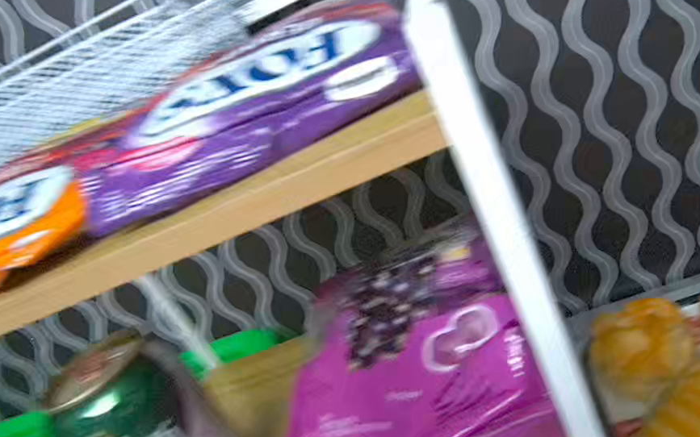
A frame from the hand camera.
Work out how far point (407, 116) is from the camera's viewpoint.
17.7 centimetres, roughly.
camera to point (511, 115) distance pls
I'd estimate 51.1 centimetres.
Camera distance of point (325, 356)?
About 27.7 centimetres.
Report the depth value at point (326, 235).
I'd say 59.8 centimetres.
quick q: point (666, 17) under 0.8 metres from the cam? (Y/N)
Y
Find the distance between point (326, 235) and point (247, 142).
Best guess: 40.4 centimetres.
